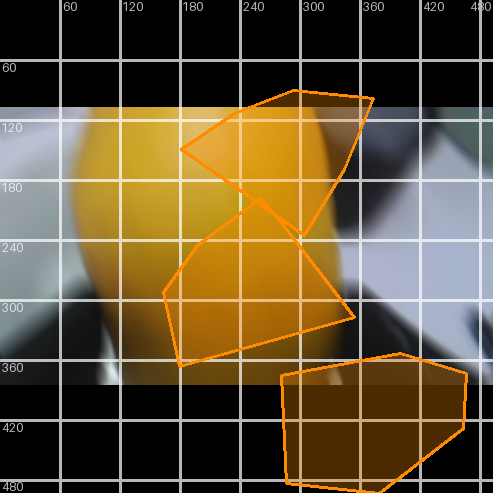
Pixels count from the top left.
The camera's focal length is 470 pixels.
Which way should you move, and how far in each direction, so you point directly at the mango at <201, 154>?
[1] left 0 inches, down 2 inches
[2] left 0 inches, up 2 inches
2

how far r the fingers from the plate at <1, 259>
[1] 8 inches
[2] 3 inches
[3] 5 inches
1

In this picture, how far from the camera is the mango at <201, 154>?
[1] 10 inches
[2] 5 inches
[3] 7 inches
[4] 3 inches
4

